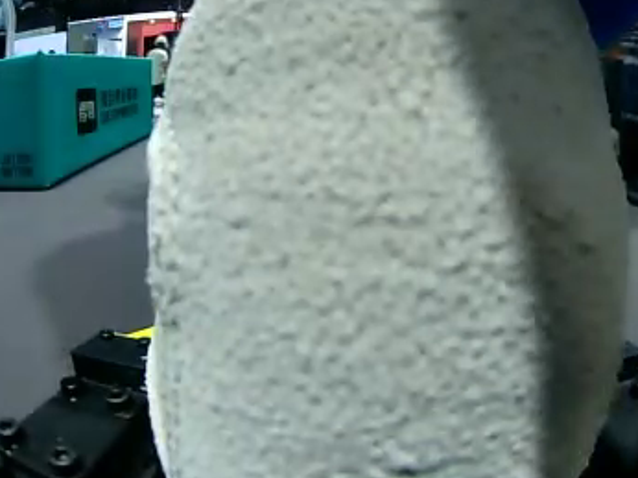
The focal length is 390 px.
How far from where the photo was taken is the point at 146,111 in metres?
0.62

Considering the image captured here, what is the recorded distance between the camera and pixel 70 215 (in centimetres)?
28.4

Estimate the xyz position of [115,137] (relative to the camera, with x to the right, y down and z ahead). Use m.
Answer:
(-0.303, -0.134, 0.503)

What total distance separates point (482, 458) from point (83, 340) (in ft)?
0.55

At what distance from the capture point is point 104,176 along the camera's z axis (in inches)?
15.57

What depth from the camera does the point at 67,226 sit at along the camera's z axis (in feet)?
0.86

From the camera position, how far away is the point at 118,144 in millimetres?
515

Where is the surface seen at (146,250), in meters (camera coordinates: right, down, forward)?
(-0.112, 0.010, 0.237)

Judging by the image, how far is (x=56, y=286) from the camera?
0.18 m

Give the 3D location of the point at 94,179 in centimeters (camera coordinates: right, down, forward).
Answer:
(-25.4, -5.5, 38.4)

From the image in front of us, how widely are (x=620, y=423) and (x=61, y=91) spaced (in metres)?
0.49

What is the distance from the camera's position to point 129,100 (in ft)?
1.77

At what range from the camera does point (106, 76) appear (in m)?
0.45

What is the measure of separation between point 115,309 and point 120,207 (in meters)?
0.16

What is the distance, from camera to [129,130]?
55.5 centimetres
